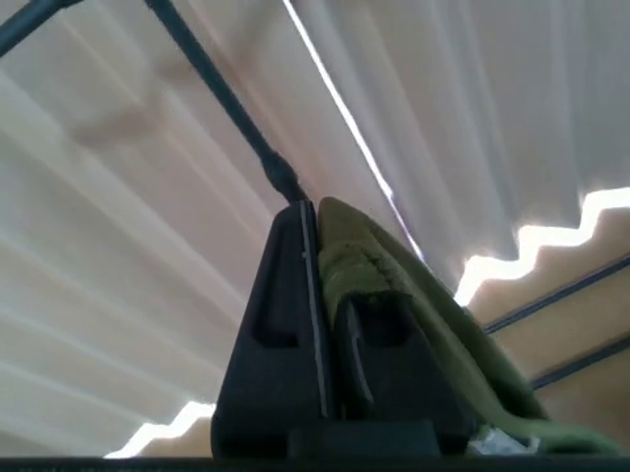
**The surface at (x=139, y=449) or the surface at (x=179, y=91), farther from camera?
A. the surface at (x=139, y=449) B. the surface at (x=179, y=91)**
A.

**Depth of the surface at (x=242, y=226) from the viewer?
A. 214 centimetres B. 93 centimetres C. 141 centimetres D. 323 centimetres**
B.

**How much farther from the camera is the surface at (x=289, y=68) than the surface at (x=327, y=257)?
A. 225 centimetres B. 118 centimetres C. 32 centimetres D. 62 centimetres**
D.

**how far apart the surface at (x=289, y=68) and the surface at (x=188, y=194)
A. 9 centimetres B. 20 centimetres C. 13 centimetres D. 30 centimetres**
D.

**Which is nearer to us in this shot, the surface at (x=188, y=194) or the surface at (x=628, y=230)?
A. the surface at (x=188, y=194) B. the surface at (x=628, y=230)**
A.

